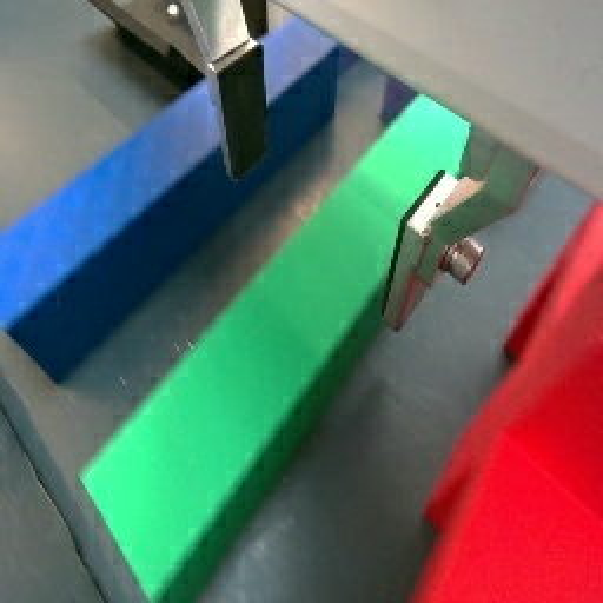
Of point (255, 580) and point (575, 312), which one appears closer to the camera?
point (575, 312)

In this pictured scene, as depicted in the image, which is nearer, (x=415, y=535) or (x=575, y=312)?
(x=575, y=312)

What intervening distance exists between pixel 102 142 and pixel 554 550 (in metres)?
0.27

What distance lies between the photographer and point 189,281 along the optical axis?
188mm

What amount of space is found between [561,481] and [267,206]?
16.6cm

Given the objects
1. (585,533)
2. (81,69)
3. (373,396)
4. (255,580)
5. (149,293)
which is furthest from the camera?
(81,69)

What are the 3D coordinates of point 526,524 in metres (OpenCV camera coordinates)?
(0.050, 0.036, 0.078)

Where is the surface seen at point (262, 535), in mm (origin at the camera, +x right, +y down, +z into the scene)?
(-12, 66, 138)

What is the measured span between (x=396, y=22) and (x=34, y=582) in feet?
0.52

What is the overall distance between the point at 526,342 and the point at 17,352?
0.23 m

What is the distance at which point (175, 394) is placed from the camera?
0.12 metres

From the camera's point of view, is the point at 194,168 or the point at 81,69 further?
the point at 81,69

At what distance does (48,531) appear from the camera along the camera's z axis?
128 mm

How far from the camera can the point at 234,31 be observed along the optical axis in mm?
144

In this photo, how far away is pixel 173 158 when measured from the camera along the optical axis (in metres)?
0.17

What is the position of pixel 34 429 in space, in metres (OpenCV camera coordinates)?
(-0.111, 0.041, 0.155)

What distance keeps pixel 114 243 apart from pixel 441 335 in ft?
0.49

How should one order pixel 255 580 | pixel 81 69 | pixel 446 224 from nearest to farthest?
pixel 446 224
pixel 255 580
pixel 81 69

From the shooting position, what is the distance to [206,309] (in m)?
0.18

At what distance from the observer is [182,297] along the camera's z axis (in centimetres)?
18.4

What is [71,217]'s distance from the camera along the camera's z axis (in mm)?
157

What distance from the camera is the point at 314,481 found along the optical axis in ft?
0.48

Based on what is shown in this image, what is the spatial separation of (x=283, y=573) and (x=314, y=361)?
59mm
